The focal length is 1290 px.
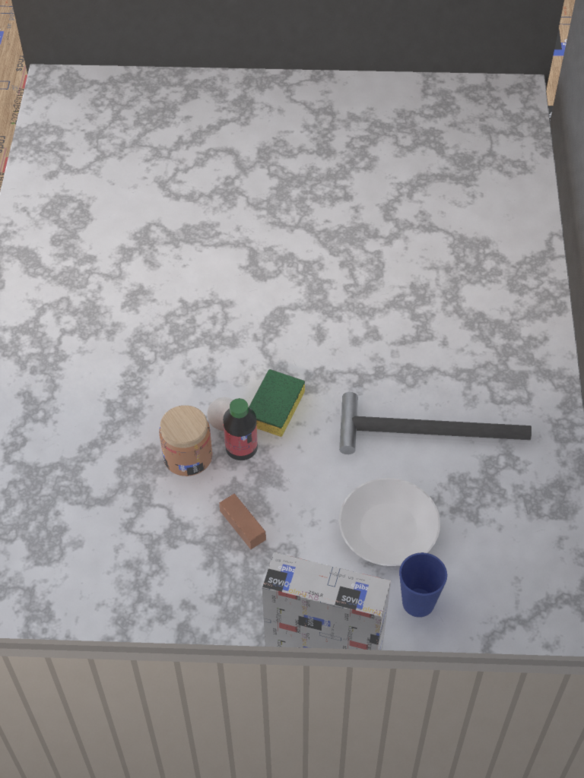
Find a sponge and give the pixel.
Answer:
[277,401]

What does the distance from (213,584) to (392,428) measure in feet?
1.331

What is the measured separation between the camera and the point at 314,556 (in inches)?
80.24

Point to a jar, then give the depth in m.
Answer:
[185,441], 2.049 m

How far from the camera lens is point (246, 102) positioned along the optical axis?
8.725ft

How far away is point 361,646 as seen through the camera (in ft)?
6.019

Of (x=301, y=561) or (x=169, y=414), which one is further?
(x=169, y=414)

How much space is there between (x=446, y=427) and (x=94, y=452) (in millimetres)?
591

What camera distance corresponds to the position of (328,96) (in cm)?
266.8

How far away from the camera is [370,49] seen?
105.07 inches

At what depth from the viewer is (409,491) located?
2.087 metres

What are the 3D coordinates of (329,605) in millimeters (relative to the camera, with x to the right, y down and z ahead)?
(51, 296, 1758)

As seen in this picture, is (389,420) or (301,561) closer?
(301,561)

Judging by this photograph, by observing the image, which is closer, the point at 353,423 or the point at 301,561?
the point at 301,561

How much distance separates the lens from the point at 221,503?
6.764 feet

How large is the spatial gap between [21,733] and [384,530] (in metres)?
0.744

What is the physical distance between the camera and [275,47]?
8.769ft

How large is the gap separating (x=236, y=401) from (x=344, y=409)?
0.208 m

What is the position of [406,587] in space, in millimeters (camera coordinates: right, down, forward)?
(169, 294, 1900)
